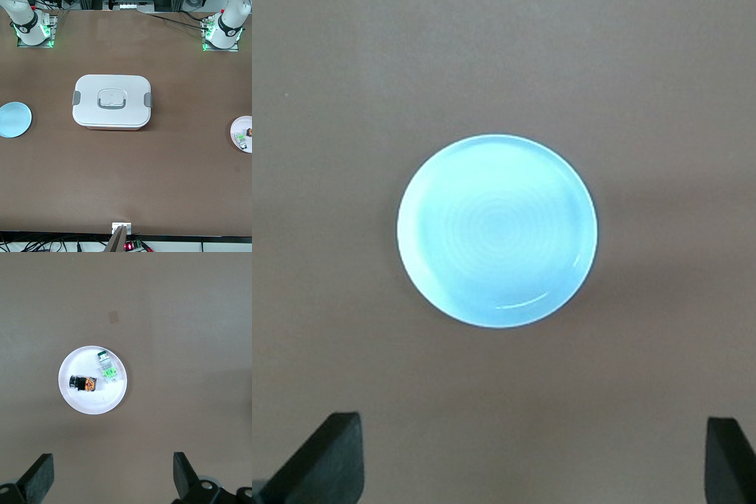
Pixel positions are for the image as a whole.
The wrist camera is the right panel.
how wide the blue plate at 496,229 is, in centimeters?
Approximately 18.7 cm.
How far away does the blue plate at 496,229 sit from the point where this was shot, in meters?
Approximately 0.562 m.
